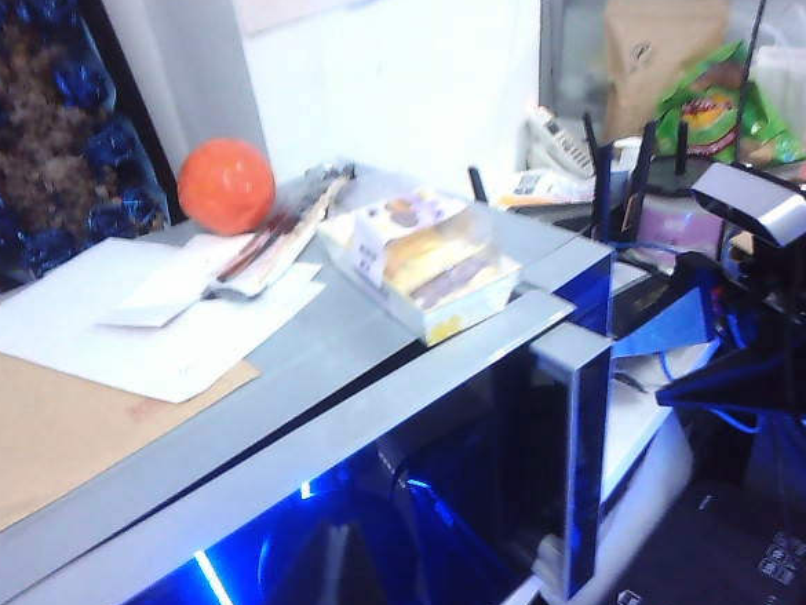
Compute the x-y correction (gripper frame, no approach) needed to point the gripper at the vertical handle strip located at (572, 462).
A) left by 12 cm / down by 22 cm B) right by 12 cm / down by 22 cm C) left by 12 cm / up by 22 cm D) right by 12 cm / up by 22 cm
B
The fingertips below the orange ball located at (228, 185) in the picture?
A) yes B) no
A
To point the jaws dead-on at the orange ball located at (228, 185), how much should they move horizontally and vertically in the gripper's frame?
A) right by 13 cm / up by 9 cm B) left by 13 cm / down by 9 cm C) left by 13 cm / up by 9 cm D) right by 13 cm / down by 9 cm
B
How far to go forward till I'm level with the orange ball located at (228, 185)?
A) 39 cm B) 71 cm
A
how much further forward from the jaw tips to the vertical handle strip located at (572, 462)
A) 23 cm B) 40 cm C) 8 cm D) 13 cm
A
